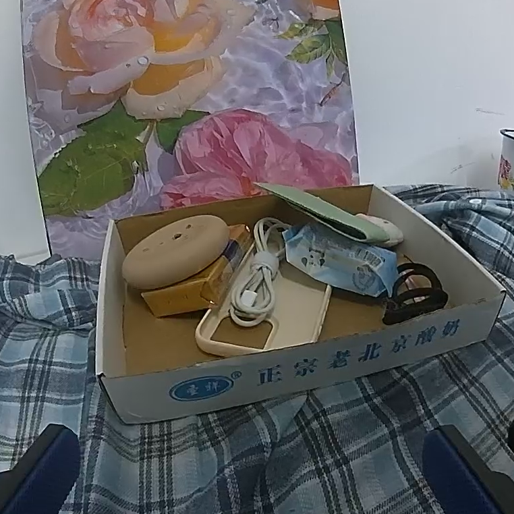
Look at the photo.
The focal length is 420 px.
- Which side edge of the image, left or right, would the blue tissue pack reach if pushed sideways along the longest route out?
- left
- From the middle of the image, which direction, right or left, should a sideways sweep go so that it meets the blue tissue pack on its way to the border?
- right
